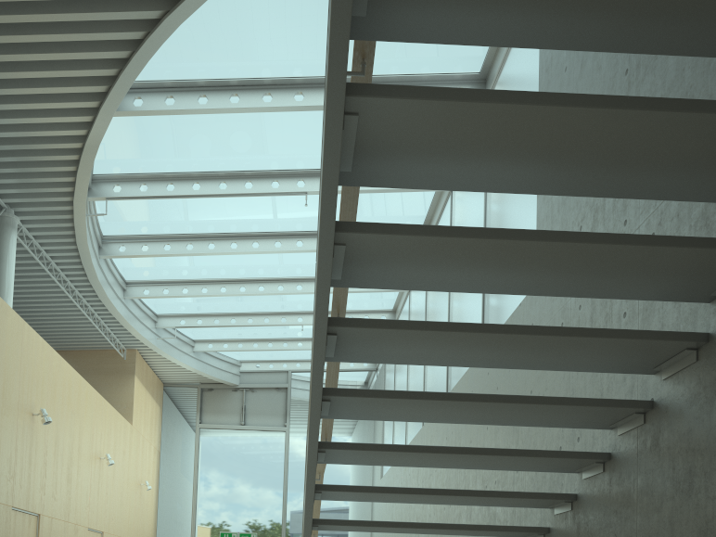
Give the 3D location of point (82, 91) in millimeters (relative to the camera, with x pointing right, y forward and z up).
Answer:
(-2293, 7232, 1402)

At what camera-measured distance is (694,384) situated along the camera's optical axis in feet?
10.9

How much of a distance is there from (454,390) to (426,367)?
2.35m

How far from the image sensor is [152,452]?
15926 mm

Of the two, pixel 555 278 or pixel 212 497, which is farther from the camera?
pixel 212 497

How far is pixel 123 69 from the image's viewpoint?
6955mm

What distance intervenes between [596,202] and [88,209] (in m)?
6.77

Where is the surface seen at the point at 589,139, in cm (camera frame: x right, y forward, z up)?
(67, 259, 35)

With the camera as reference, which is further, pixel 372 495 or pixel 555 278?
pixel 372 495

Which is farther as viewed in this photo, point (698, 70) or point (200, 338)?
point (200, 338)

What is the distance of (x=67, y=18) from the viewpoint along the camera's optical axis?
6.42 metres

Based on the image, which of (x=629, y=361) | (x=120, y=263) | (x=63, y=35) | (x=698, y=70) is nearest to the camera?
(x=629, y=361)

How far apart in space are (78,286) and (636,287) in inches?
383

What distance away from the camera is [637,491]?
3.66m

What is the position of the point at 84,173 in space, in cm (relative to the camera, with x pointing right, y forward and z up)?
(-271, 840, 90)

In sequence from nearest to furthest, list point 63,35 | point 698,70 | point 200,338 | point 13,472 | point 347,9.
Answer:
point 347,9 < point 698,70 < point 63,35 < point 13,472 < point 200,338

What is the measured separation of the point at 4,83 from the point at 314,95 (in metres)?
2.73

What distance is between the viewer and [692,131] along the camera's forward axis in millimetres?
2544

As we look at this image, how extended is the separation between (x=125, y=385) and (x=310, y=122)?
7.46 metres

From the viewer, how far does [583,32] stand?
7.99 feet

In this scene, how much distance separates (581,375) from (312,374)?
6.52ft

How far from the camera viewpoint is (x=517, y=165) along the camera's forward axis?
272 cm

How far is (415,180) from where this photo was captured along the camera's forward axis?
9.22ft
